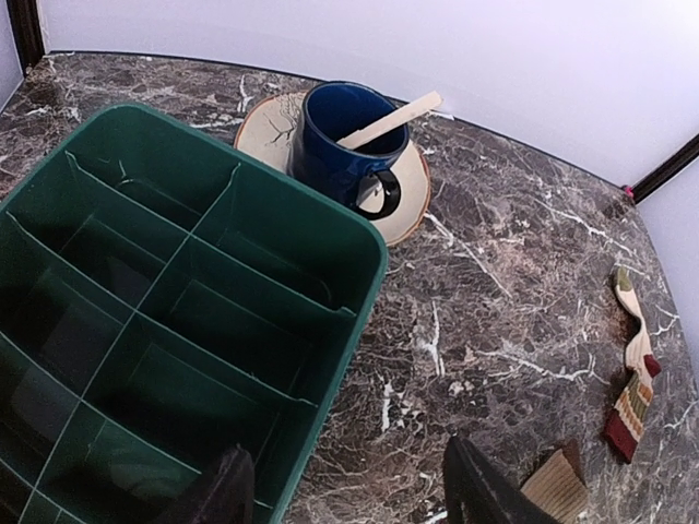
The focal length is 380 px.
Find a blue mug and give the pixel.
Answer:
[344, 137]

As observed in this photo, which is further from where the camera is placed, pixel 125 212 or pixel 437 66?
pixel 437 66

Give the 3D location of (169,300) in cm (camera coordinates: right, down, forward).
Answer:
(-12.0, 2.6, 24.6)

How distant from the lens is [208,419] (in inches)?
9.13

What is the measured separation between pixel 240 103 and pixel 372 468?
0.382 m

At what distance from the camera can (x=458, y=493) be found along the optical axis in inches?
2.98

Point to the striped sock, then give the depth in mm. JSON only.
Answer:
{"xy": [636, 379], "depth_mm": 364}

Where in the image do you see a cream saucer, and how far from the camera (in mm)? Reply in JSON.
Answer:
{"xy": [268, 126], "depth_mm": 357}

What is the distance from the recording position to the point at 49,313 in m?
0.221

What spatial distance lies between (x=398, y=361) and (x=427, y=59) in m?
0.391

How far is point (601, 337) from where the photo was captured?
0.407 meters

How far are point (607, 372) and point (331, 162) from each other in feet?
1.395

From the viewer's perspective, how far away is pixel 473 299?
0.360 metres

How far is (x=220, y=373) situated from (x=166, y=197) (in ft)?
0.528

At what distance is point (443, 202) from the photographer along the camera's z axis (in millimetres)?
411

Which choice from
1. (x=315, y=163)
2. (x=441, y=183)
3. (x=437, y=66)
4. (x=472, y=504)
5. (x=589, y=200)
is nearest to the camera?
(x=472, y=504)

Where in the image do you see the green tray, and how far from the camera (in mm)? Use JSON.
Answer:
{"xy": [328, 328], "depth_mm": 250}

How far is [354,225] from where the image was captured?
25.0 centimetres

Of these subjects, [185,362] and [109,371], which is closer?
[109,371]

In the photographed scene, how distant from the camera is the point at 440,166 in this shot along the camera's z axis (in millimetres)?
440

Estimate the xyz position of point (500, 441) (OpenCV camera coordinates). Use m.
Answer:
(0.147, 0.163, 0.296)
